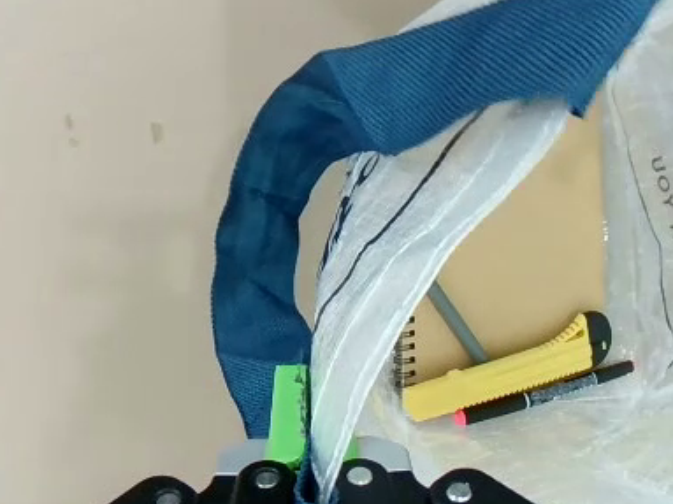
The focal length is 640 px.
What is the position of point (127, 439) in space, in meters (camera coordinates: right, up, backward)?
(-0.134, -0.121, -0.382)

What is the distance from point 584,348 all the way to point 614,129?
0.141m

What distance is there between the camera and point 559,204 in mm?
399

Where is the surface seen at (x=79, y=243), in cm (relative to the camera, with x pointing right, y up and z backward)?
(-16.2, 0.6, -38.1)

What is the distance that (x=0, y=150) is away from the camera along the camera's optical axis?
37.6 centimetres

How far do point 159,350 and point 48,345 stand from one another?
2.93 inches

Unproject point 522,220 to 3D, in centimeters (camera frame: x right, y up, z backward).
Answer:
(12.1, 2.1, -40.1)

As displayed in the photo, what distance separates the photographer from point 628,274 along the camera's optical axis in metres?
0.380

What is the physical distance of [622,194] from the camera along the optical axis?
377mm

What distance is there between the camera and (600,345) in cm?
38.3

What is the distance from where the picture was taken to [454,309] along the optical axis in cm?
38.0

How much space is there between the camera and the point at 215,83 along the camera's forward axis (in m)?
0.389

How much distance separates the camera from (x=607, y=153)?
385 millimetres

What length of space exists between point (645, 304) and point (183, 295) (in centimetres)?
29.1

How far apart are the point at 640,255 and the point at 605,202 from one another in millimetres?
43

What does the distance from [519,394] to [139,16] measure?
1.122 ft

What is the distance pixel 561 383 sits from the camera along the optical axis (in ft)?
1.238
